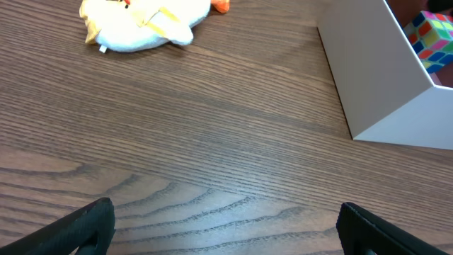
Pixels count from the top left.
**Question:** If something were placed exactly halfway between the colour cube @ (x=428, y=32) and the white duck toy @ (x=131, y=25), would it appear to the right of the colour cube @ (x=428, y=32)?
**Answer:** No.

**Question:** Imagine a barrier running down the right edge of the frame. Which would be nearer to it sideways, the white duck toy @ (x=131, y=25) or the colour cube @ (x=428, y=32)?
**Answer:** The colour cube.

